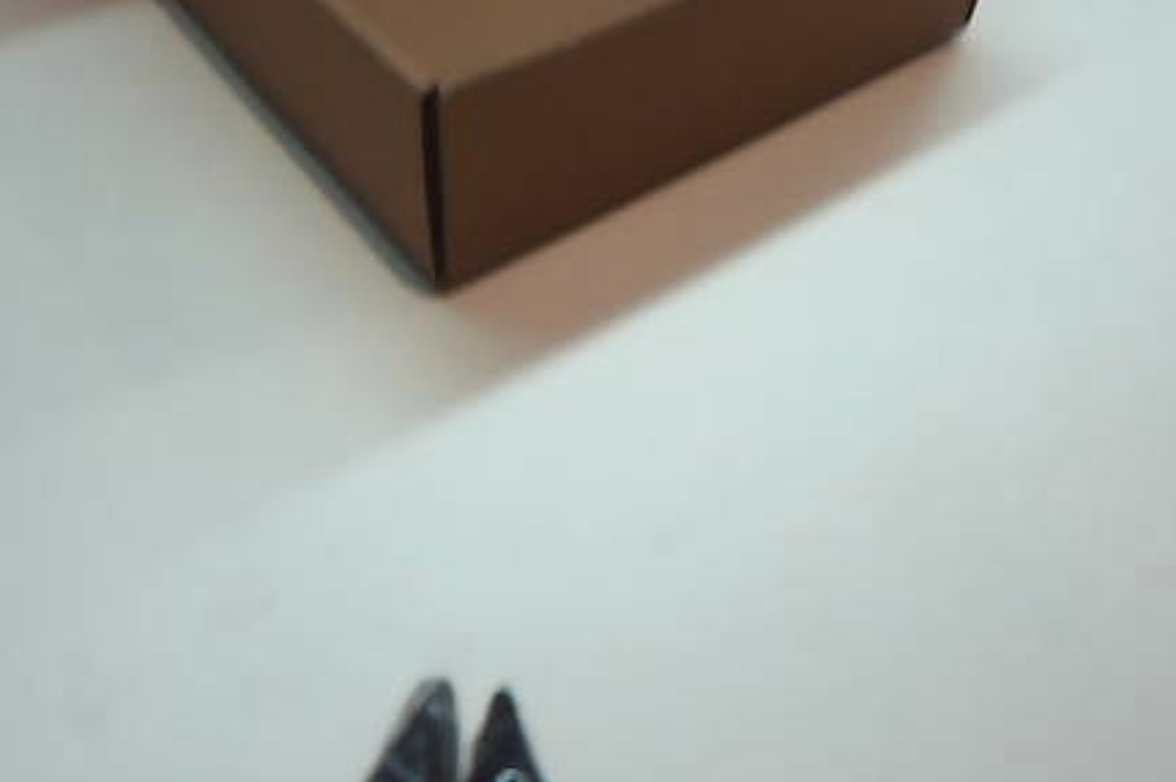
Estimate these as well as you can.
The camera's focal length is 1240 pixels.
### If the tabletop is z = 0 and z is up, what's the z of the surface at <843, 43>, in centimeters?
2.3 cm

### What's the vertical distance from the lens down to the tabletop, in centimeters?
23.4 cm

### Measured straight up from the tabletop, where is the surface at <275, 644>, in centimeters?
0.0 cm

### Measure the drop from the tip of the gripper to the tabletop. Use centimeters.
13.9 cm

